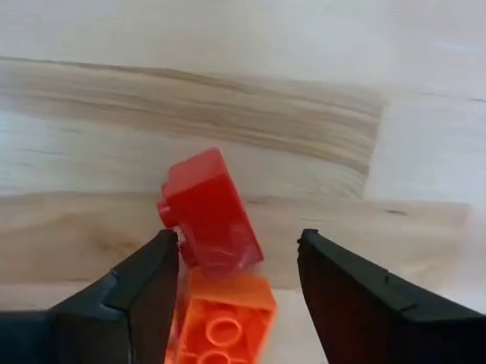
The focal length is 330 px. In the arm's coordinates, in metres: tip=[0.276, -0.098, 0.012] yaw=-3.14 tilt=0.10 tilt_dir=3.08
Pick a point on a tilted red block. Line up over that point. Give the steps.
Tilted red block: pixel (208, 220)
Going straight down, the gripper lands at: (239, 243)
Gap right in the image ≈ -0.011 m
Gap up in the image ≈ 0.010 m
Image right, in the arm's axes = (cos(yaw), sin(yaw)) = (cos(-3.14), sin(-3.14)) = (-1.000, -0.002)
Image up, in the arm's axes = (-sin(yaw), cos(yaw)) = (0.002, -1.000)
Move = gap right × image right + gap up × image up = -0.011 × (-1.000, -0.002) + 0.010 × (0.002, -1.000) = (0.011, -0.010) m
Goal = tip + move = (0.276, -0.098) + (0.011, -0.010) = (0.287, -0.108) m
Distance to move = √(0.011² + (-0.010)²) = 0.015 m
Lined up already (within 0.02 m)? 0.015 < 0.02, so yes
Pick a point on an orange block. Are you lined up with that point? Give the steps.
Orange block: pixel (225, 317)
Going straight down, the gripper lands at: (239, 243)
Gap right in the image ≈ -0.005 m
Gap up in the image ≈ -0.028 m
Image right, in the arm's axes = (cos(yaw), sin(yaw)) = (cos(-3.14), sin(-3.14)) = (-1.000, -0.002)
Image up, in the arm's axes = (-sin(yaw), cos(yaw)) = (0.002, -1.000)
Move = gap right × image right + gap up × image up = -0.005 × (-1.000, -0.002) + (-0.028) × (0.002, -1.000) = (0.005, 0.028) m
Goal = tip + move = (0.276, -0.098) + (0.005, 0.028) = (0.281, -0.070) m
Distance to move = √(0.005² + 0.028²) = 0.028 m
Lined up (within 0.02 m)? 0.028 ≥ 0.02, so no
